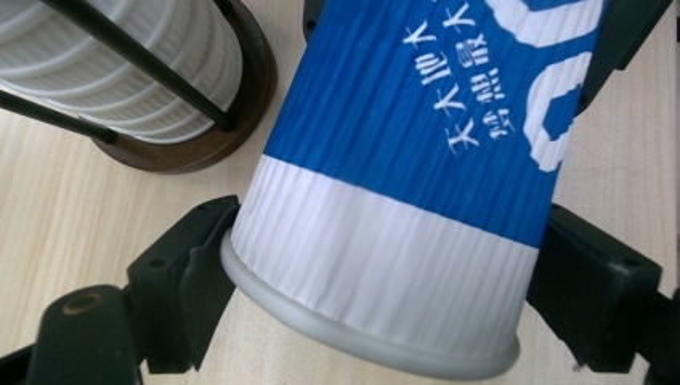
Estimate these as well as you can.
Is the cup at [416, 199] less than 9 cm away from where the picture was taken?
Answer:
yes
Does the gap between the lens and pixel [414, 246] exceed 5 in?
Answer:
no
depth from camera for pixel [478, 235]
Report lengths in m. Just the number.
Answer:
0.052
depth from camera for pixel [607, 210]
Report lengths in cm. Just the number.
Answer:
16.9
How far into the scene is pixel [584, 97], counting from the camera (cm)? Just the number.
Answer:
8.5
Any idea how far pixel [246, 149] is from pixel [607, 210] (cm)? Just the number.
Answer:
18.4
